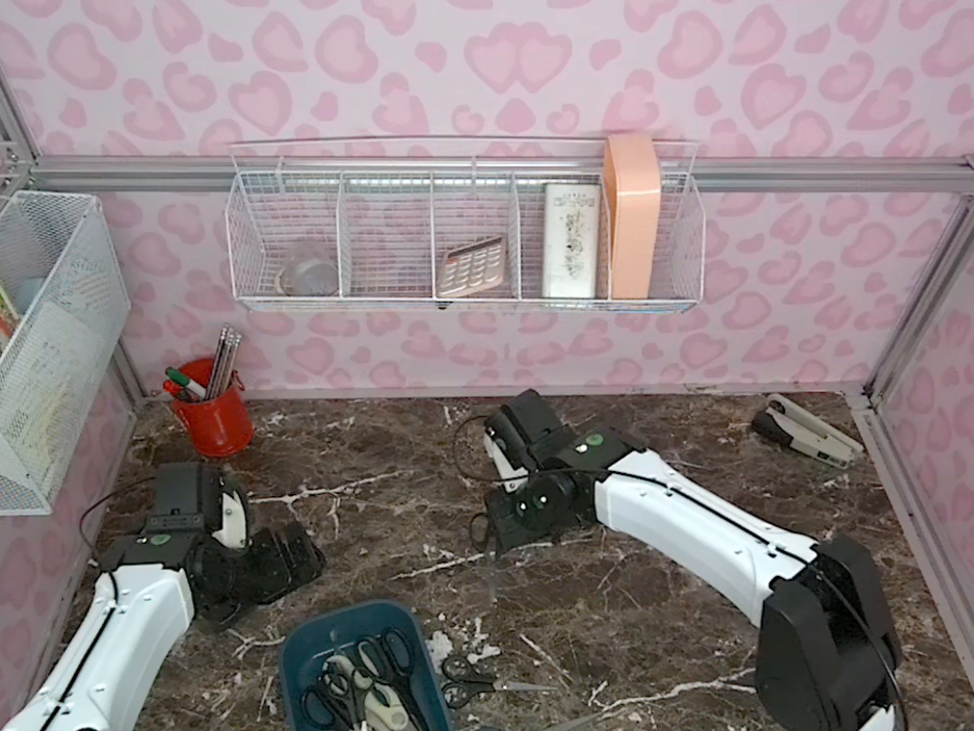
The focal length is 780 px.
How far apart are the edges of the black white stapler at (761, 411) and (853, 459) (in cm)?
14.5
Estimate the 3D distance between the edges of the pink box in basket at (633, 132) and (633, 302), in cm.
18.7
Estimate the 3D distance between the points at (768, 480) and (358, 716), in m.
0.661
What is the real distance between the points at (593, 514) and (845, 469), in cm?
63.3
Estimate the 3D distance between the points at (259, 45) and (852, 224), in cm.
79.2
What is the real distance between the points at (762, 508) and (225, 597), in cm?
73.7
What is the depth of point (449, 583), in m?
1.016
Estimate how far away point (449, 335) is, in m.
1.198
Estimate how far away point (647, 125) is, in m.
0.953
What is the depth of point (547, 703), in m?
0.913
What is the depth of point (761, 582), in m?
0.549
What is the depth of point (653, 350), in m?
1.222
